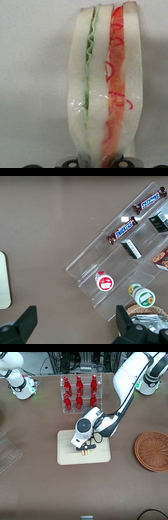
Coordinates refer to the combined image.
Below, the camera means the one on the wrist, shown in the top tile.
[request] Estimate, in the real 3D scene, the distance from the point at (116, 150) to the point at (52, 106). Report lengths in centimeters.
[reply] 10.6 cm
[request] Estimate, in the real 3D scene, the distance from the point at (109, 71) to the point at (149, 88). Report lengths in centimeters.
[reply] 6.8 cm
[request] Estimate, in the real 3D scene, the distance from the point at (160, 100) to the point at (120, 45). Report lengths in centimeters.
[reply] 7.8 cm
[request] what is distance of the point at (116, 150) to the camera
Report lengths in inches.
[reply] 5.0 in
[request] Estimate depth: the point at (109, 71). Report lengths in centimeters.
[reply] 14.7 cm
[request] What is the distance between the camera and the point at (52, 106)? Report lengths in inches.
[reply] 8.7 in
